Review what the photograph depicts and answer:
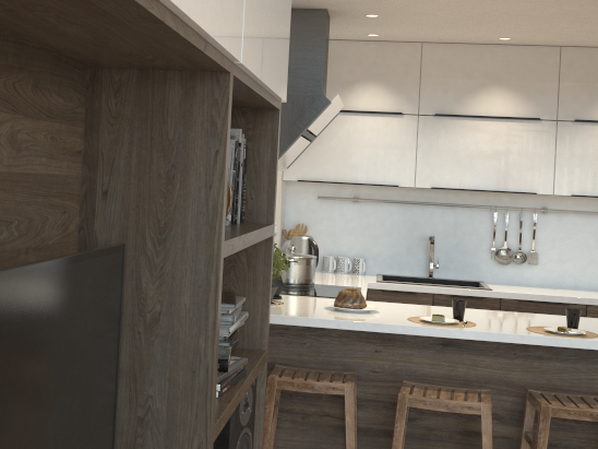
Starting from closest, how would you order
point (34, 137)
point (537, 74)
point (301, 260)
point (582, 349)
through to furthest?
point (34, 137) → point (582, 349) → point (301, 260) → point (537, 74)

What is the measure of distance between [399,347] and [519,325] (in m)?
0.56

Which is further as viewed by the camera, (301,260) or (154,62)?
(301,260)

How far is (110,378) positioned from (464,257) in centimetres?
501

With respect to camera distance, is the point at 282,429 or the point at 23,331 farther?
the point at 282,429

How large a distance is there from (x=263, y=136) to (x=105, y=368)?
1.32m

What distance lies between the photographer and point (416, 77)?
6340 mm

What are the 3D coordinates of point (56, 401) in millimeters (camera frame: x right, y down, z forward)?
(-394, 287, 1563)

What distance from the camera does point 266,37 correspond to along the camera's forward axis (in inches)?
96.0

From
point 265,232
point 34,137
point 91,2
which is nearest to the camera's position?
point 91,2

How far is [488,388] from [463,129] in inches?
88.8

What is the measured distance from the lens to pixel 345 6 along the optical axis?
5.15 m

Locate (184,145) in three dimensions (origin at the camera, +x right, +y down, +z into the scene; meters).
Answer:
(-0.24, -0.17, 2.03)

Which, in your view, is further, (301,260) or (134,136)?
(301,260)

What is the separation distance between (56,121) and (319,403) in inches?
117

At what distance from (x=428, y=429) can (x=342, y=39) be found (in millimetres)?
2826

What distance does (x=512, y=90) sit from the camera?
6294mm

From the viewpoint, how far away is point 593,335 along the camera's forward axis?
14.4ft

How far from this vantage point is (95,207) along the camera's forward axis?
205 cm

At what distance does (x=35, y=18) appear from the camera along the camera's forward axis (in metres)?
1.39

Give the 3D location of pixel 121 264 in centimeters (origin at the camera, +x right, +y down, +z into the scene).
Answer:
(-35, 8, 191)

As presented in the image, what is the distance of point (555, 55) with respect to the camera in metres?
6.26

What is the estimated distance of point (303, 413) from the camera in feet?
15.1
